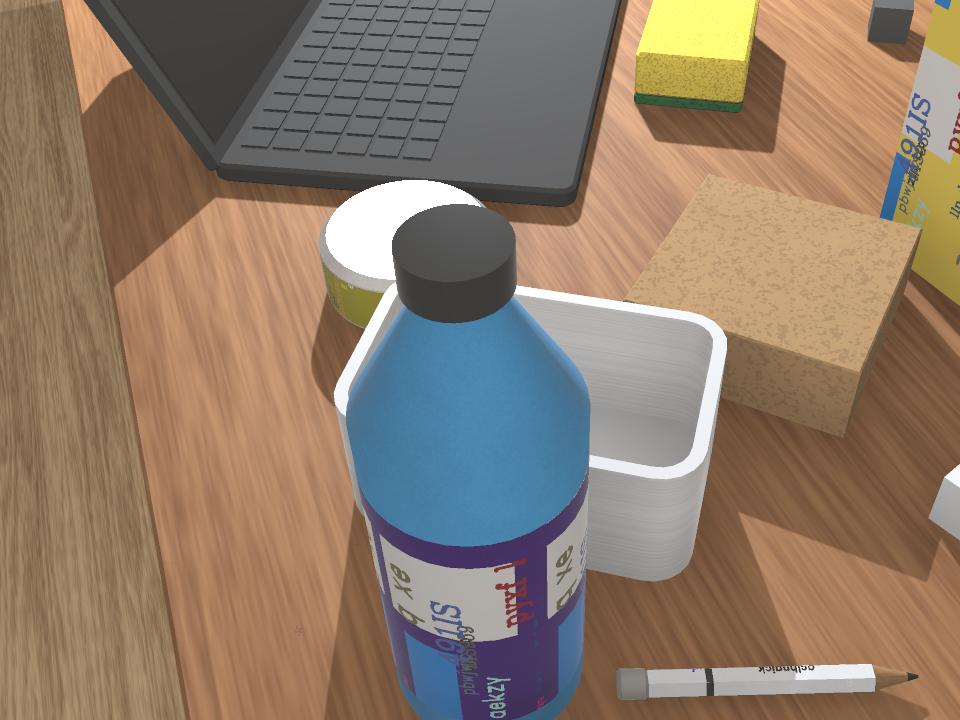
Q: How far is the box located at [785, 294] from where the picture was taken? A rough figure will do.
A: ~47 cm
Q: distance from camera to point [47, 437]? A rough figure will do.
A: ~149 cm
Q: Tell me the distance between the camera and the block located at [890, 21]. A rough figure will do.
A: ~68 cm
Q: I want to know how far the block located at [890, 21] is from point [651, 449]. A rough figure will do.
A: ~38 cm
